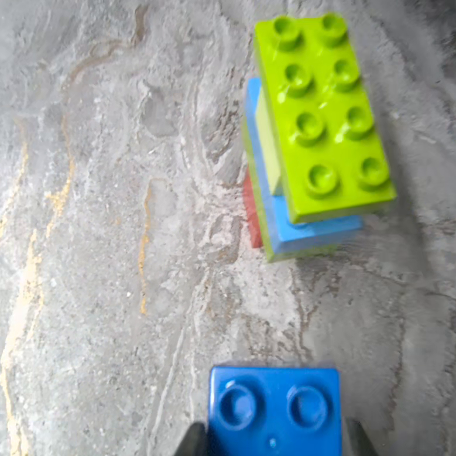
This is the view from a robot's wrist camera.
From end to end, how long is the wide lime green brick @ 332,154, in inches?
2.5

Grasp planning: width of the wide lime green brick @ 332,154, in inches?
1.2

